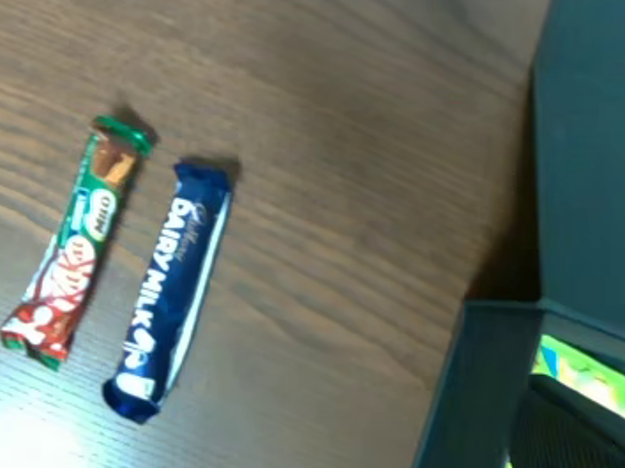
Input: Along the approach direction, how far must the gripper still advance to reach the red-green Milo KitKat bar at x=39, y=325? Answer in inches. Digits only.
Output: 6.9
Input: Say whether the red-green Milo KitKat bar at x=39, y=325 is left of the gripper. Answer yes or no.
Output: yes
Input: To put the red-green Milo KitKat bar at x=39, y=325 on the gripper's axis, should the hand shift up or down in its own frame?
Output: down
